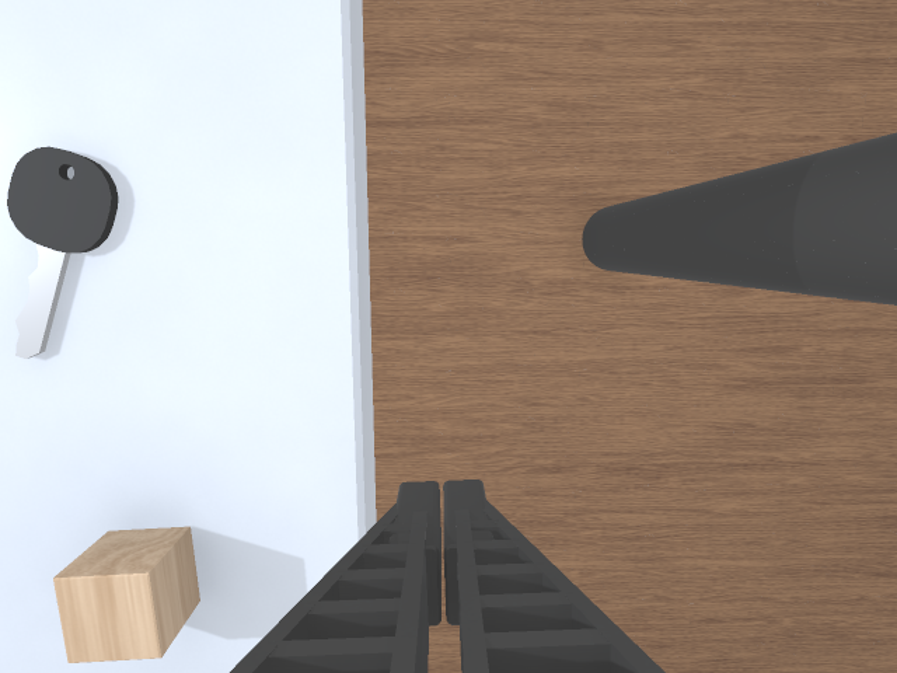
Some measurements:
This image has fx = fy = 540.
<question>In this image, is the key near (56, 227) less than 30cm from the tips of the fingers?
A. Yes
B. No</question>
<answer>A</answer>
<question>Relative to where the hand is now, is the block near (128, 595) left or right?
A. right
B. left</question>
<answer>B</answer>
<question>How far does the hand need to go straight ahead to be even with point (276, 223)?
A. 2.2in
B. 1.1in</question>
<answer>B</answer>
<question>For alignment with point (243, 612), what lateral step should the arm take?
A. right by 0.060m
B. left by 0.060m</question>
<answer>B</answer>
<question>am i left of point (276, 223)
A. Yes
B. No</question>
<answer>B</answer>
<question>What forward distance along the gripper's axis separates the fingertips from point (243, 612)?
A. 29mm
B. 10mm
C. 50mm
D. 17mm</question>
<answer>A</answer>
